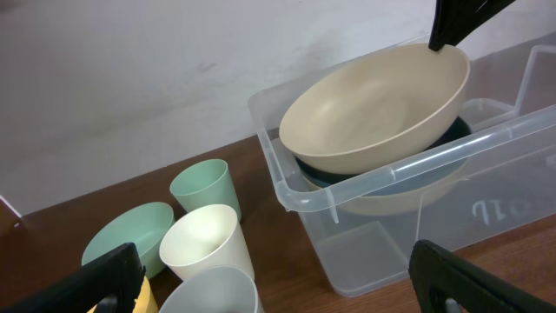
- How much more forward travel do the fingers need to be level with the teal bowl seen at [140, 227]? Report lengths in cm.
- 25.5 cm.
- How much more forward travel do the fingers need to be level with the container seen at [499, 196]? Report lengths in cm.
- 12.5 cm.
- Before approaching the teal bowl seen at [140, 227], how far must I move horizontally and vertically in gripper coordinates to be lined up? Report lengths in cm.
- 20.5 cm to the left, 20.3 cm down.
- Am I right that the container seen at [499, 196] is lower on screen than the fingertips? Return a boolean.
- False.
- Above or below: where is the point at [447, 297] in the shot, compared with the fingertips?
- Below.
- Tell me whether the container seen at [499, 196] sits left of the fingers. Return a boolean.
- False
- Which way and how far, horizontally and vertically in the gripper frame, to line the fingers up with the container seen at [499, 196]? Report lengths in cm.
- 18.5 cm to the right, 6.0 cm down.
